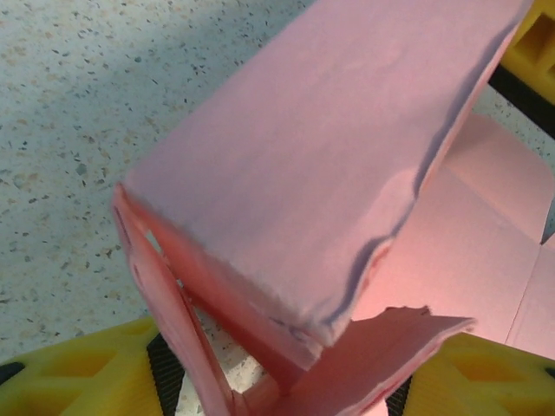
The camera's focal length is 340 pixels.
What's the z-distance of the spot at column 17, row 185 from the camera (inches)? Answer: Somewhere near 5.4 inches.
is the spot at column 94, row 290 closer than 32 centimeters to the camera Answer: yes
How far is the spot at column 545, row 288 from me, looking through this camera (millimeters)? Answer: Depth: 188 millimeters.
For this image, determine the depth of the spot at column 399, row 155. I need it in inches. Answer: Somewhere near 2.0 inches.
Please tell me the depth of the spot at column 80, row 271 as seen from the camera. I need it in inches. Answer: Around 5.3 inches.
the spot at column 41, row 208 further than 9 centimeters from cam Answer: yes
